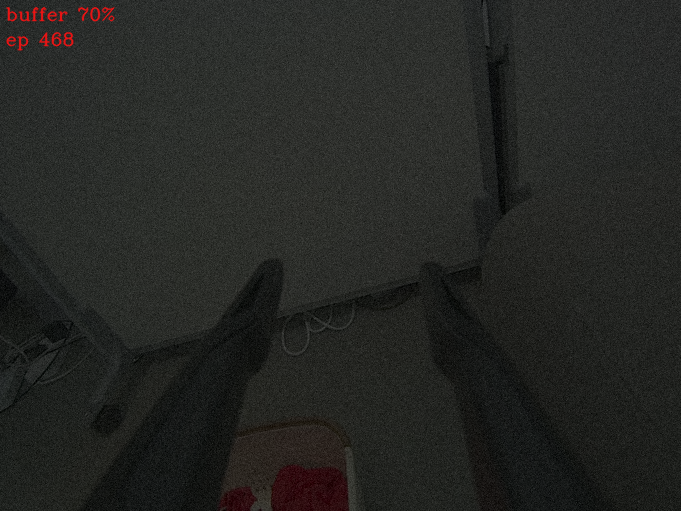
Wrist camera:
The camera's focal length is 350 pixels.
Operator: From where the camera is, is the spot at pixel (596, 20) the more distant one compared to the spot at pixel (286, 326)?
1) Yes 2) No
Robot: 2
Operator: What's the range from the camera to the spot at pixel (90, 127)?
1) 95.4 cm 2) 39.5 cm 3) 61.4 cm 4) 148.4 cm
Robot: 3
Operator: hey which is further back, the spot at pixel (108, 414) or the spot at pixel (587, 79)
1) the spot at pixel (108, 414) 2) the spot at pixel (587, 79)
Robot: 1
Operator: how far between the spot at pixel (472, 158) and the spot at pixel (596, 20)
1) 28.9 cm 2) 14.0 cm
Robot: 1
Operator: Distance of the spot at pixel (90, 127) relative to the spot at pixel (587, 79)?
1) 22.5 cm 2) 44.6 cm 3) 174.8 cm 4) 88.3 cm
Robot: 4
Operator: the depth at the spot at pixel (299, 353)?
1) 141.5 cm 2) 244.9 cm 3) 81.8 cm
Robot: 3
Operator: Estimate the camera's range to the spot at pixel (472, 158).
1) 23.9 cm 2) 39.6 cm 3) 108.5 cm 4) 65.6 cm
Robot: 4
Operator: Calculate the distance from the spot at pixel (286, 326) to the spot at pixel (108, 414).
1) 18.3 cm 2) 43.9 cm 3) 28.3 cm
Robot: 2
